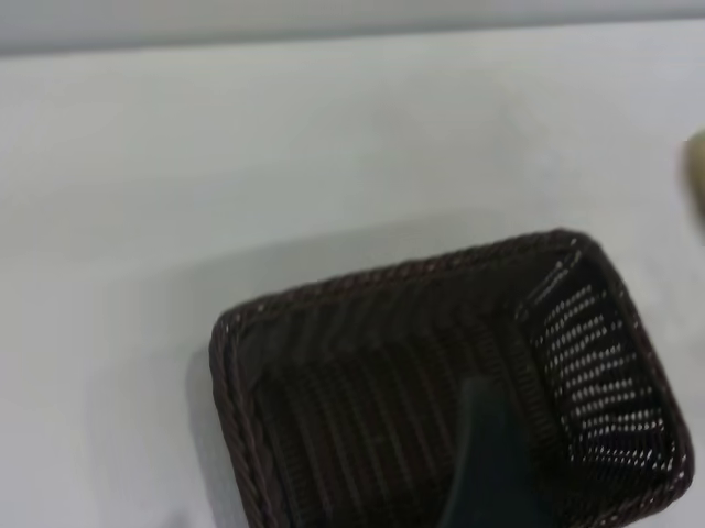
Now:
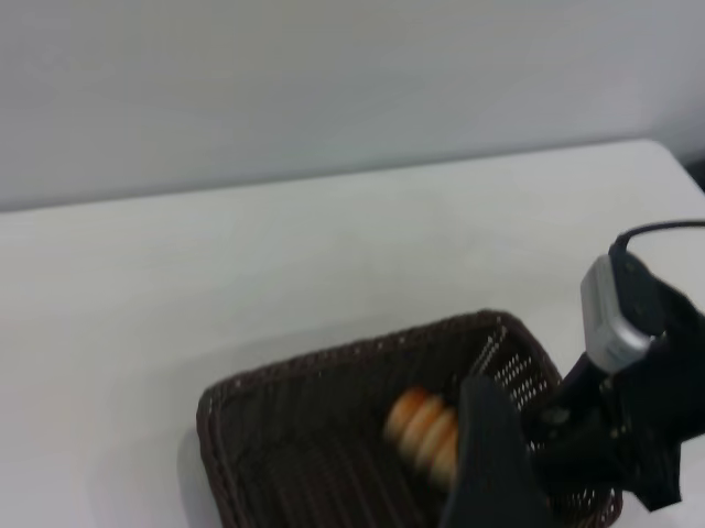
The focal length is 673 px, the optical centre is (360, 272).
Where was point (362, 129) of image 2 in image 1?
out of view
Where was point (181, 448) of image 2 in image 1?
[189, 367]
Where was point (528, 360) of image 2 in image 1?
[601, 293]
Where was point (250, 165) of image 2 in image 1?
[277, 25]
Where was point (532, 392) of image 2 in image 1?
[601, 330]
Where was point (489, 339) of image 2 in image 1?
[558, 264]
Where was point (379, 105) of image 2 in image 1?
out of view
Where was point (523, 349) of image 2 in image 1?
[598, 280]
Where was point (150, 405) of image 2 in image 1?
[154, 315]
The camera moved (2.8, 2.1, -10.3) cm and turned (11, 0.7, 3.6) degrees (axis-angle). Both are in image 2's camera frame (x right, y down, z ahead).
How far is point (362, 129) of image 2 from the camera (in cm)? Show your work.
Match in image 1: out of view, so can't triangulate
Depth ≈ 75.8 cm
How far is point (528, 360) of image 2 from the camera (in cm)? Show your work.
Match in image 1: (601, 293)
Lens distortion: small
Corrected for the turn = (601, 293) rotated by (-11, -0.7, -3.6) degrees = (602, 409)
Parallax in x = 602 − 528 = 74 px
Pixels from centre = 602 − 360 = 242 px
Depth = (focal length × move right − pixels from centre × move ahead) ÷ parallax = (673 × 2.8 − 242 × (-10.3)) ÷ 74 = (1884.4 − (-2492.6)) ÷ 74 = 4377 ÷ 74 = 59.1 cm
